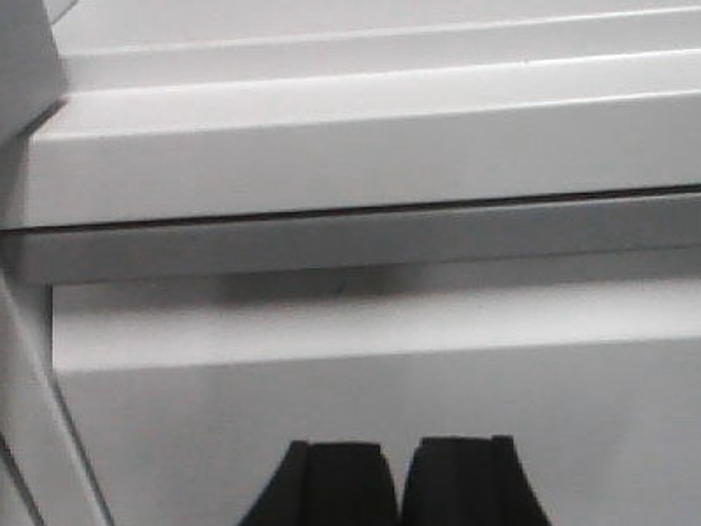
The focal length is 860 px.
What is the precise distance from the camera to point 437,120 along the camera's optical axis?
190 millimetres

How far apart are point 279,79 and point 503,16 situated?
0.190ft

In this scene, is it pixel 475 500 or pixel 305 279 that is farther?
pixel 305 279

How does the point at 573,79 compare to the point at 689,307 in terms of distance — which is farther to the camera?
the point at 689,307

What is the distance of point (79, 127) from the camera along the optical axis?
202 mm

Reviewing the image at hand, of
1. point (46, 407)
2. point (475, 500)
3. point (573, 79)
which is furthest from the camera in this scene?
point (46, 407)

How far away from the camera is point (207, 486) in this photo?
25.6 centimetres

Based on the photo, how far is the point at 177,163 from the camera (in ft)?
0.655

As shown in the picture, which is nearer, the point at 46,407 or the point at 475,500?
the point at 475,500

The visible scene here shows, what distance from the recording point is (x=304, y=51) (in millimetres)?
212

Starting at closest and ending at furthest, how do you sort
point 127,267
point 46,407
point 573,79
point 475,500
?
point 475,500 < point 573,79 < point 127,267 < point 46,407

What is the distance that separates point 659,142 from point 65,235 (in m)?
0.140

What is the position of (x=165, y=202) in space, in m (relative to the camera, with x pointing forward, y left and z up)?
(0.205, 0.043, 0.014)

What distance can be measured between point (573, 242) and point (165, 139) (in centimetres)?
9.8

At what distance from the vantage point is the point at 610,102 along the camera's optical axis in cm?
18.6

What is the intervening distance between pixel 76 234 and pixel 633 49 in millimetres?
140

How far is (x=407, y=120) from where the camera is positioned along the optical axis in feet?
0.625

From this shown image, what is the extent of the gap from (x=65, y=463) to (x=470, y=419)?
0.116m

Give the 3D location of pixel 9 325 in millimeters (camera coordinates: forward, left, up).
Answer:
(227, 86, -16)

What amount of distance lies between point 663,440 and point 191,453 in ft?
0.434

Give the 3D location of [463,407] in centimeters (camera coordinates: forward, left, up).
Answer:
(23.3, -3.1, -3.9)

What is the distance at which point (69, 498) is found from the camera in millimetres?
261

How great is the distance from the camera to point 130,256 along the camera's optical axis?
0.706 feet
